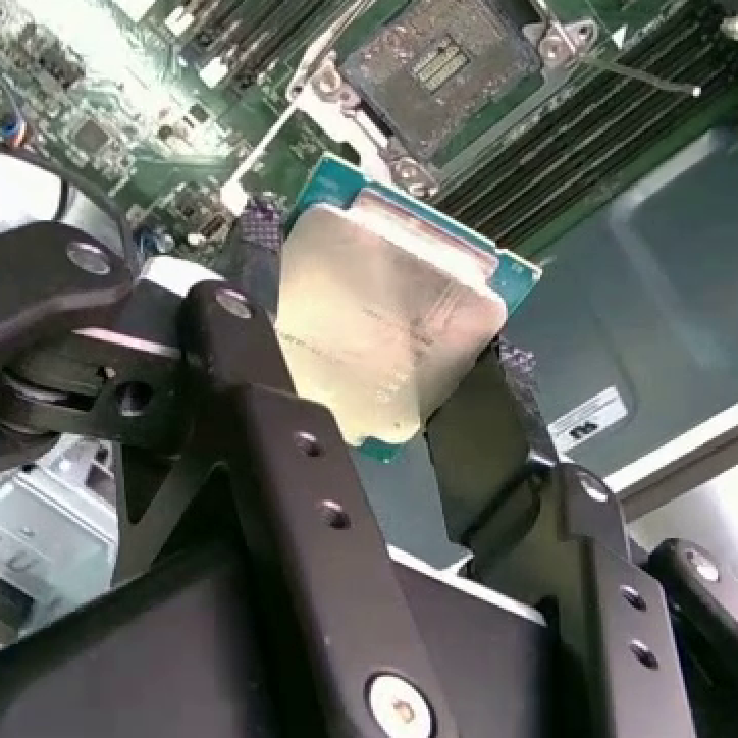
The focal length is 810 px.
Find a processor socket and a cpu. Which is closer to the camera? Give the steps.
Processor socket: at (445, 60), depth ≈ 30.4 cm
Cpu: at (384, 323), depth ≈ 14.5 cm
Comparison: 14.5 < 30.4
Answer: cpu
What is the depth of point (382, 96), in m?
0.311
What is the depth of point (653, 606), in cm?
9.4
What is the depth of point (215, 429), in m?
0.091
